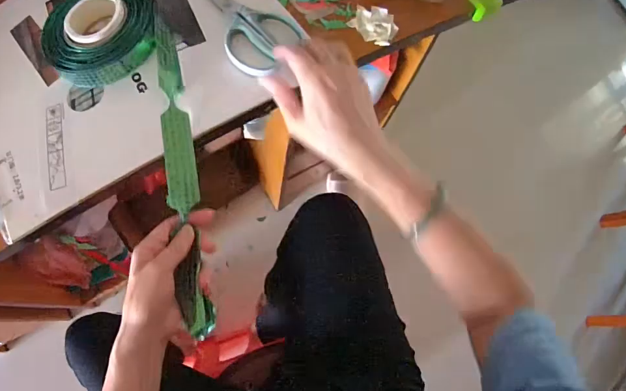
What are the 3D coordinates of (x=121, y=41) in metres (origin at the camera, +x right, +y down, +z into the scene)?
(-0.198, -0.173, 0.376)

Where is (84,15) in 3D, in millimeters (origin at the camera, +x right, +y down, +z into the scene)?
(-269, -236, 405)

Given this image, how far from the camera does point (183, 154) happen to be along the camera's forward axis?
14.85 inches

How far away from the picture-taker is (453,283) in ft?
1.101

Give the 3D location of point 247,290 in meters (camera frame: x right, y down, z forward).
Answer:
(-0.178, 0.264, 1.081)

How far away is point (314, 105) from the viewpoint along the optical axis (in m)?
0.325

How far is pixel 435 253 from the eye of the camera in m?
0.334

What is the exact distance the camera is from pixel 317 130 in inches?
13.03

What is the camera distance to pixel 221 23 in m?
0.418

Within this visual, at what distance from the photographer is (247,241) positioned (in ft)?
3.621

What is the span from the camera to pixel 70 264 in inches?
29.27

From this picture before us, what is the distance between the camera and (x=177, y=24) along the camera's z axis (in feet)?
1.384
